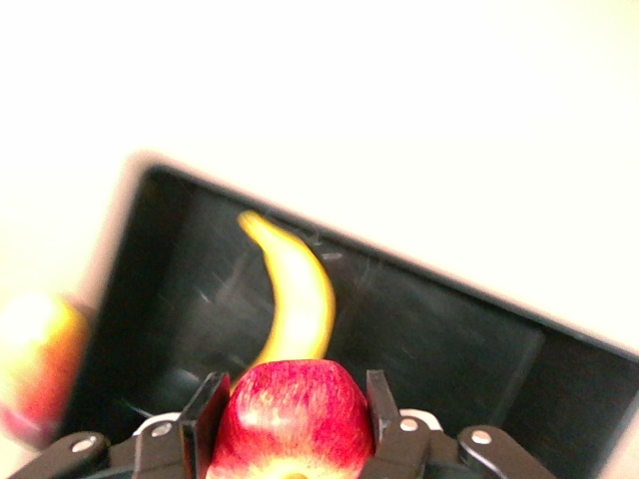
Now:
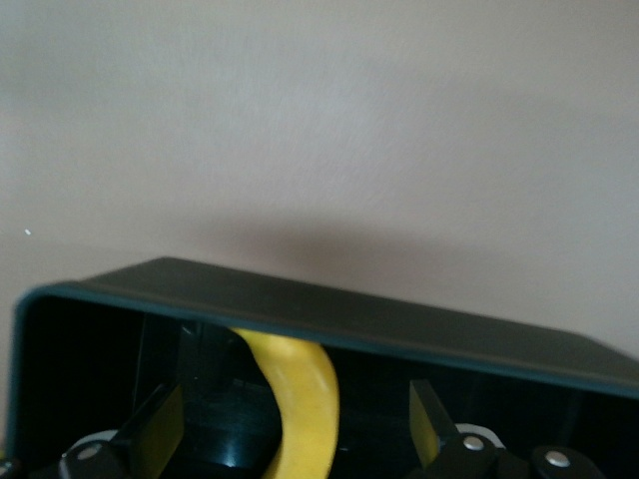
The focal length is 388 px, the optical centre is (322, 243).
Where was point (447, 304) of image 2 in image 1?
[438, 265]
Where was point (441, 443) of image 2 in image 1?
on the gripper
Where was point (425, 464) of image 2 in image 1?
on the gripper
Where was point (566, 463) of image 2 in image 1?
on the gripper
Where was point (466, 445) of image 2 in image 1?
on the gripper
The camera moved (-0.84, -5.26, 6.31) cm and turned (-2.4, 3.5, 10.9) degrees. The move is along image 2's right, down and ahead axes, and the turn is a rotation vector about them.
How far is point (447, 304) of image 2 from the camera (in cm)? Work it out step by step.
Same point in image 1: (438, 265)
Lens distortion: small
Without the rotation = (438, 265) rotated by (2.4, -3.5, -10.9) degrees = (413, 229)
Disparity in y = 229 - 304 = -75 px
Pixels from centre = 229 - 243 = -14 px
Depth = (focal length * move down - pixels from centre * move ahead) / disparity = (388 * (-5.26) - (-14) * 6.31) / (-75) = (-2040.88 - (-88.34)) / (-75) = -1952.54 / (-75) = 26.0 cm
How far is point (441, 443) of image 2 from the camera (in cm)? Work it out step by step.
Same point in image 1: it moves with the camera, so can't triangulate
Depth by eye: about 11.2 cm
